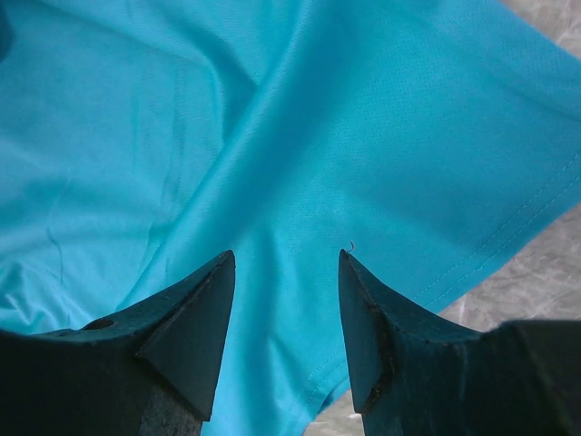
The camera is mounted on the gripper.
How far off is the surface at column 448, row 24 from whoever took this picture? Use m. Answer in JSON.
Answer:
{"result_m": 0.150}
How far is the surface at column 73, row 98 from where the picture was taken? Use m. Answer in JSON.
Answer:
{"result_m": 0.220}
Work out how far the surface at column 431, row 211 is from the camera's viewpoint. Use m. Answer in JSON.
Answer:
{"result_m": 0.189}
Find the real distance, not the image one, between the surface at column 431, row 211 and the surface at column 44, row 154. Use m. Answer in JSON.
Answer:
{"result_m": 0.256}
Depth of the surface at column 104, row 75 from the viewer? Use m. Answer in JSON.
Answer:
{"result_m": 0.207}
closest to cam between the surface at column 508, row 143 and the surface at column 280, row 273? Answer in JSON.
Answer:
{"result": "surface at column 508, row 143"}
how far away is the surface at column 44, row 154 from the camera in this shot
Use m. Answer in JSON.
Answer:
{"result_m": 0.245}
